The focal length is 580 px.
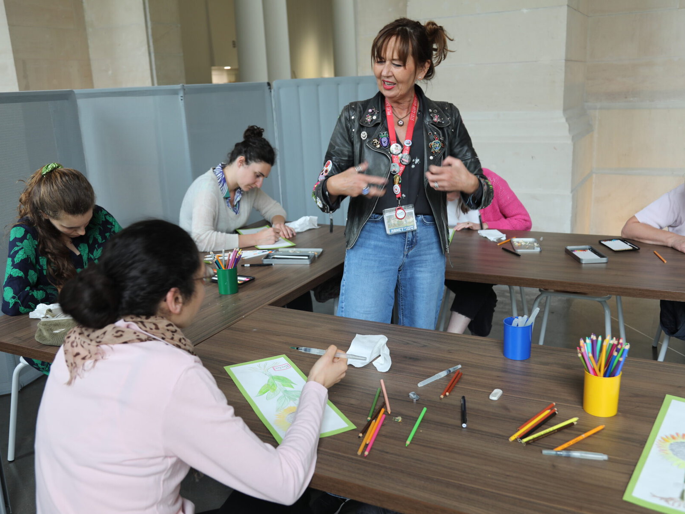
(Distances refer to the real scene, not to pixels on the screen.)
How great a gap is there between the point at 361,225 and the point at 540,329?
2163 millimetres

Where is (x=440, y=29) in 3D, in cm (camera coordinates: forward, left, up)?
(196, -33, 77)

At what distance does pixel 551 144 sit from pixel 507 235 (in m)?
1.78

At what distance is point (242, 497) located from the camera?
53.2 inches

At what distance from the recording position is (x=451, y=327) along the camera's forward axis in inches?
114

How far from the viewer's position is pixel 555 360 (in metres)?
1.51

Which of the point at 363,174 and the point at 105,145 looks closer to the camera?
the point at 363,174

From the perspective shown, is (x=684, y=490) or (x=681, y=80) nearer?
(x=684, y=490)

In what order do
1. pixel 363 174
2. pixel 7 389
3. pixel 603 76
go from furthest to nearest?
pixel 603 76
pixel 7 389
pixel 363 174

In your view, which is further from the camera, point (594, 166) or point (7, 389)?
point (594, 166)

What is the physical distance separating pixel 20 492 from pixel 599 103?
5.09 metres

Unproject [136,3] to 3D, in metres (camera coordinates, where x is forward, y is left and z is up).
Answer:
(5.90, 2.11, 2.60)

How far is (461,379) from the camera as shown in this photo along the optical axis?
56.2 inches

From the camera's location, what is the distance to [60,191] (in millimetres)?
2025

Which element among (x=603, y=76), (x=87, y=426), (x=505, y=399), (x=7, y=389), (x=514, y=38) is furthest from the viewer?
(x=603, y=76)

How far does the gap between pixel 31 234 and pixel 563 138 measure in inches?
142

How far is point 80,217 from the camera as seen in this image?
2.09 meters

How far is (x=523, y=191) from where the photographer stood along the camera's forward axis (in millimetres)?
4478

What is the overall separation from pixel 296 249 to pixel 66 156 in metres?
1.69

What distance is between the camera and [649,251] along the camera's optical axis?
2.51 m

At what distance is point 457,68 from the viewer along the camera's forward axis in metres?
4.51

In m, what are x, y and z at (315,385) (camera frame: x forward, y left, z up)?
(1.27, 0.06, -0.28)

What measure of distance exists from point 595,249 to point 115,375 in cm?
219
